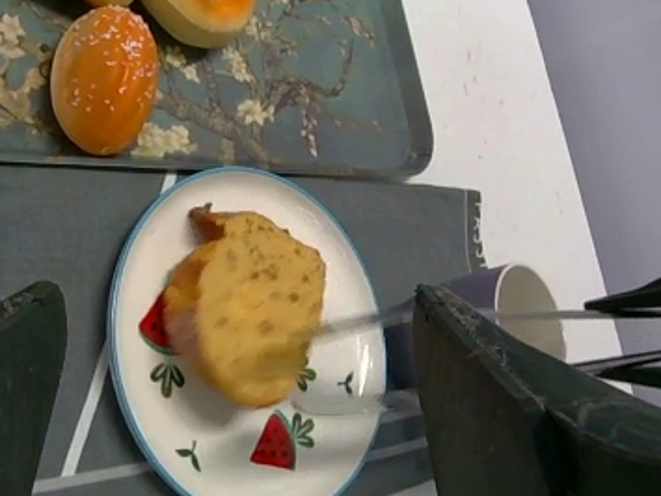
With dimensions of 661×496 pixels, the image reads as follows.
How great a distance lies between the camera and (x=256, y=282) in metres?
0.412

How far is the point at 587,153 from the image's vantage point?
34.93 inches

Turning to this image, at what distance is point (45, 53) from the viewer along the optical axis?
0.378 meters

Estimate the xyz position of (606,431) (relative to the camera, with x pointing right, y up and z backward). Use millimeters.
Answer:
(28, -19, -79)

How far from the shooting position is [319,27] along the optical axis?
0.557m

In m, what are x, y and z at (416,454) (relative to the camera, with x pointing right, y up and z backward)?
(0.058, -0.142, -0.521)

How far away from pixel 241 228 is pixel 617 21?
63.8cm

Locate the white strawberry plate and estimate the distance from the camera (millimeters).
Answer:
[239,468], 404 millimeters

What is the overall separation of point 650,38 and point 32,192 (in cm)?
73.0

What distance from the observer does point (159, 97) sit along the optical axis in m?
0.429

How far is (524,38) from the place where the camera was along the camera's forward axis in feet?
2.720

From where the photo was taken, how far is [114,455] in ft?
1.169

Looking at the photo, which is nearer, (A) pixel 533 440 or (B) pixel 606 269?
(A) pixel 533 440

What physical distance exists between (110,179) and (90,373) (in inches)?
4.10

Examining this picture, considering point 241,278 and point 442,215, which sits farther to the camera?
point 442,215

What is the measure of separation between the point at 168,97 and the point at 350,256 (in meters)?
0.160

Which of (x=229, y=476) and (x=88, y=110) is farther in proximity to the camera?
(x=229, y=476)

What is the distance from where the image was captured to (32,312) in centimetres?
12.3
